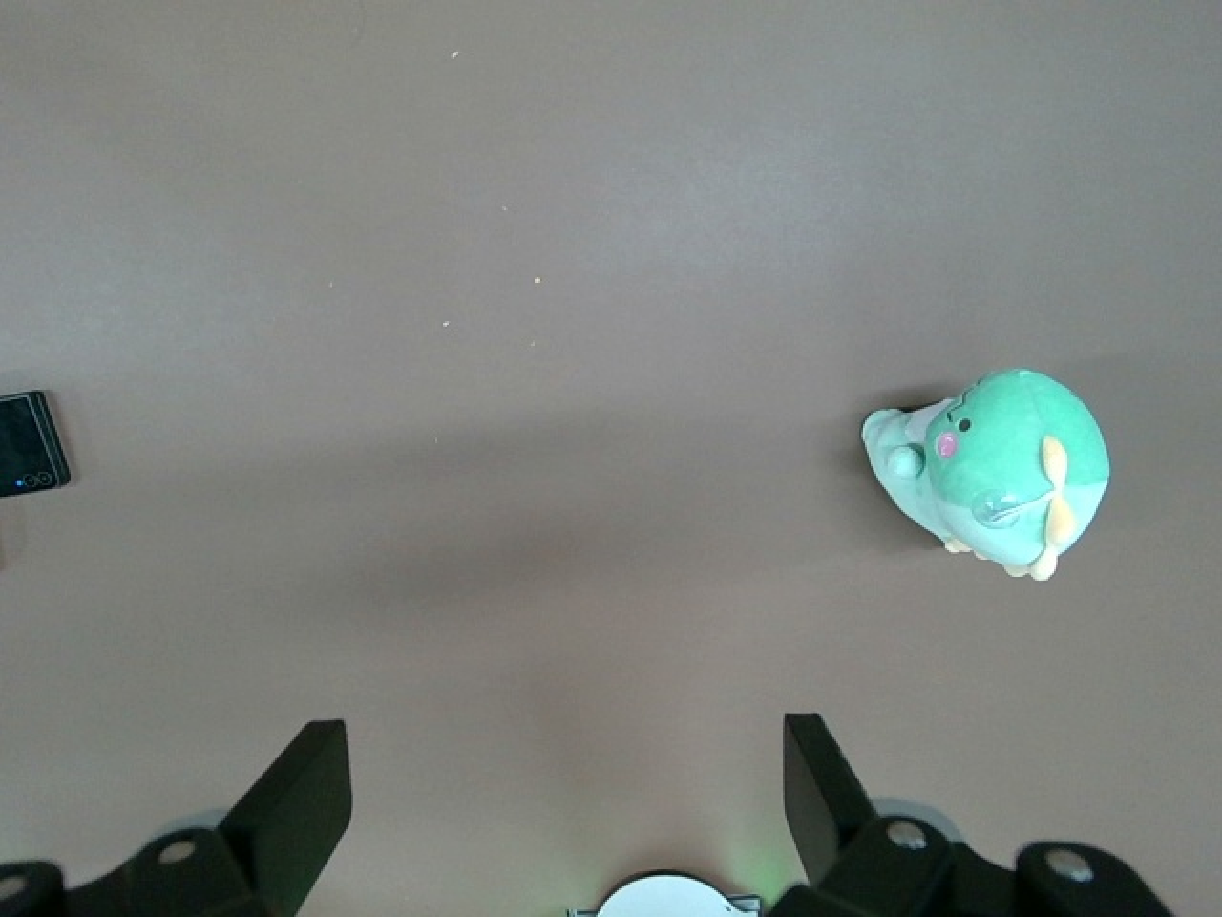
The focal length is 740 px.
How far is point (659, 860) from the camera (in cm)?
70.7
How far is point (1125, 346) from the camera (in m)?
0.584
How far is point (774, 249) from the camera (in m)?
0.581
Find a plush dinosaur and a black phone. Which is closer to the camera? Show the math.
Plush dinosaur: pixel (999, 467), depth ~ 44.3 cm
Black phone: pixel (31, 453), depth ~ 62.8 cm
Compare the depths: 44.3 < 62.8
Closer to the camera: plush dinosaur
